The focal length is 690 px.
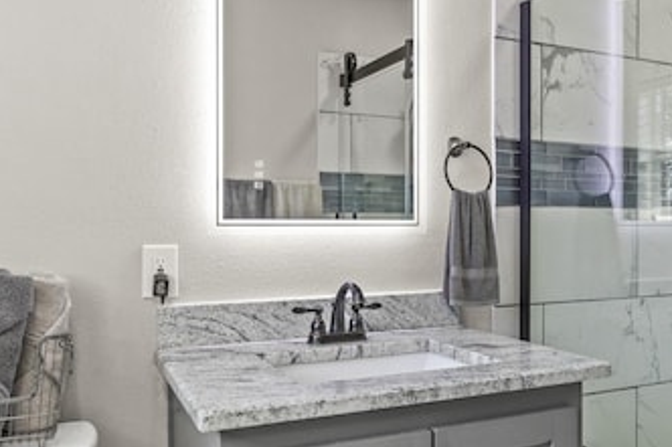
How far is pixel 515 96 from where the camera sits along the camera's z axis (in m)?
2.13

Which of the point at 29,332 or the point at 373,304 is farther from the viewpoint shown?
the point at 373,304

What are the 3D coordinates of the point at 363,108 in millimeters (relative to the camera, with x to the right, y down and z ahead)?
(79, -321, 1928)

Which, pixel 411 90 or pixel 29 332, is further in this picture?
pixel 411 90

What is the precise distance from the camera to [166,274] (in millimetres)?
1695

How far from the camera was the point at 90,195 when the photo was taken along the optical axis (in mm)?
1638

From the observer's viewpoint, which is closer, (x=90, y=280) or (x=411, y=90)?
(x=90, y=280)

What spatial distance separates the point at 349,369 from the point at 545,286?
737mm

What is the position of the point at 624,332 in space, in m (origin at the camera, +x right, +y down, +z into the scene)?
(0.80, 0.30, 1.88)

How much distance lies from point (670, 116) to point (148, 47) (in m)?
1.30

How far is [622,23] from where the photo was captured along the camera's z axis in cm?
186

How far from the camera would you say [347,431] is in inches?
50.7

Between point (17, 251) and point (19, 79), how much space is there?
386 mm

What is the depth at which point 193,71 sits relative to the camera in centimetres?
174

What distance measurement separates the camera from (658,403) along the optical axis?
180 centimetres

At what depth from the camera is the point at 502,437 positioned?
1.40 metres

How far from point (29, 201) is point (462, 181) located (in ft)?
3.84

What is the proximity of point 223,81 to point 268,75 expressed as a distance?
124 mm

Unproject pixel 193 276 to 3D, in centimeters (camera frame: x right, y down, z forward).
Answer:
(-35, 13, 173)

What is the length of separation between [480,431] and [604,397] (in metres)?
0.75

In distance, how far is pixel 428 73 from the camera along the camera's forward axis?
2.00 m
